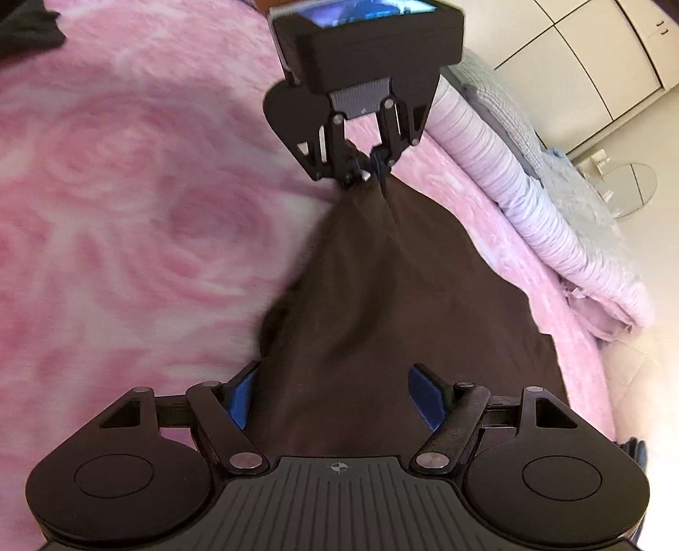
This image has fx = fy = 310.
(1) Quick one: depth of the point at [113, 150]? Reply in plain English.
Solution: The camera is 15.4 centimetres from the point at [113, 150].
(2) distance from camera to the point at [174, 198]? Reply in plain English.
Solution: Close to 17.2 centimetres.
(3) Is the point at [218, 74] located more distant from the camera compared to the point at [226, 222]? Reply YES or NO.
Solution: YES
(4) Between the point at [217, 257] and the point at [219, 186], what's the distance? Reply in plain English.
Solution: About 5.8 centimetres, straight-line.
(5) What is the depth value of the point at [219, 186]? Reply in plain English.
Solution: Maybe 19.8 centimetres.
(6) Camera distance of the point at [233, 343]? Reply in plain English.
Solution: Maybe 16.0 centimetres.
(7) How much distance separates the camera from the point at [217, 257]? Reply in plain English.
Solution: It's roughly 17.6 centimetres from the lens.
